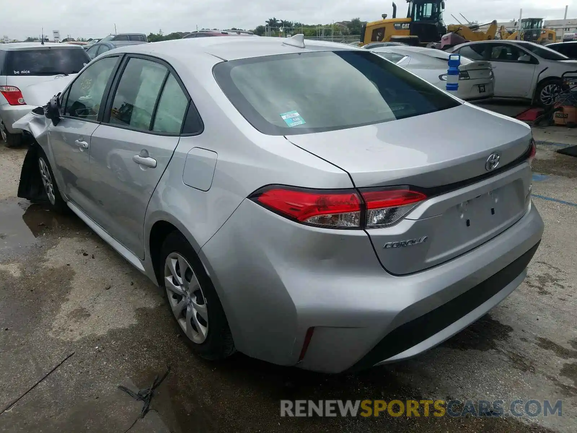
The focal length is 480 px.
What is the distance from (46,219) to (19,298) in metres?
1.73

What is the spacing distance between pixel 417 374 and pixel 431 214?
1.07 metres

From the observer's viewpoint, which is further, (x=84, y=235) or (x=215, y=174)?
(x=84, y=235)

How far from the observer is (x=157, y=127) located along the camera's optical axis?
2.71 metres

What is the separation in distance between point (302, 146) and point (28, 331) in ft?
7.20

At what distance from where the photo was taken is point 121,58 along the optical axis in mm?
3297

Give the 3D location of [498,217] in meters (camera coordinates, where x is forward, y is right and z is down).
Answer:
(2.26, 0.98, 0.00)

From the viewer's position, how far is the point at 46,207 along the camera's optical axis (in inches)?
208

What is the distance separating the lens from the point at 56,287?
3537 mm

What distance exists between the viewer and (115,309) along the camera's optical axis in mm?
3242

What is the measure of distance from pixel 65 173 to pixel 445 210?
10.8 ft

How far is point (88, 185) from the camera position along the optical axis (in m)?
3.55

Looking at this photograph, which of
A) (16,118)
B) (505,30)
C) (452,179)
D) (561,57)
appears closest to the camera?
(452,179)

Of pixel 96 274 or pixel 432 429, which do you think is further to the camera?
pixel 96 274

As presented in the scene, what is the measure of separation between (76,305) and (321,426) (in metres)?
1.95

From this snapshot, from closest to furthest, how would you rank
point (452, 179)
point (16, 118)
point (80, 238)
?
point (452, 179), point (80, 238), point (16, 118)

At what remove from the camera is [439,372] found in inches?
100

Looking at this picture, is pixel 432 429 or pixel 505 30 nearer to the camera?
pixel 432 429

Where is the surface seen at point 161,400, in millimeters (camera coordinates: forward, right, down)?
(2402, -635, 915)

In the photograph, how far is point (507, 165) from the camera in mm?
2232

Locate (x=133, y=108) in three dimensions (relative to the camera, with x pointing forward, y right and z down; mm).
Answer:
(3002, -964, -672)

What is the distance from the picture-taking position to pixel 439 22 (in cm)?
2091

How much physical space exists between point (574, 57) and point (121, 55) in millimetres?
13439
